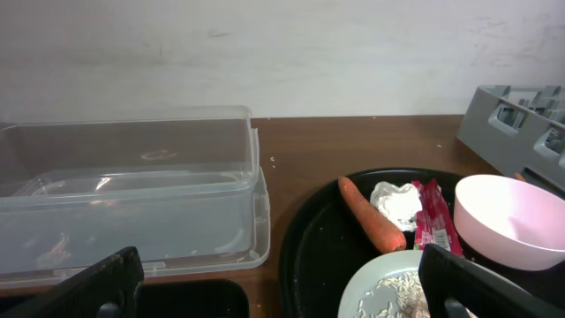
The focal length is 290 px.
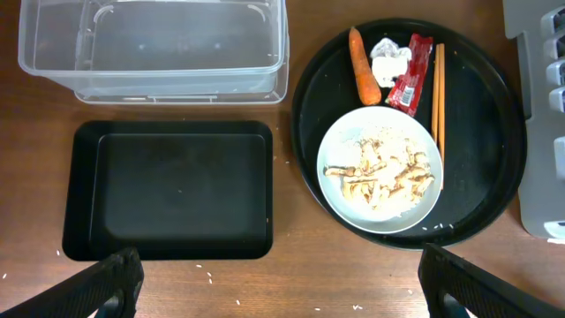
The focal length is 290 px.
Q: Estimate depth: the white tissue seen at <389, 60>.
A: 437 mm
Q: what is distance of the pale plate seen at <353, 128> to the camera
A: 435 mm
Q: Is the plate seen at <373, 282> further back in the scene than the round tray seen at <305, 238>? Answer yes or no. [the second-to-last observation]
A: no
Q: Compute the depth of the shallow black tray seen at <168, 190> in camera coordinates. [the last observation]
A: 415 mm
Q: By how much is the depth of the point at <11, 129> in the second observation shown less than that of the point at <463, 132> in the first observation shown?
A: 134 mm
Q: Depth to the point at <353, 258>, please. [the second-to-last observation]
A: 305 mm
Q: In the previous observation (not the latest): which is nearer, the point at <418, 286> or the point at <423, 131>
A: the point at <418, 286>
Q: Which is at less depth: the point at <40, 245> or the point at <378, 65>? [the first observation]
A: the point at <40, 245>
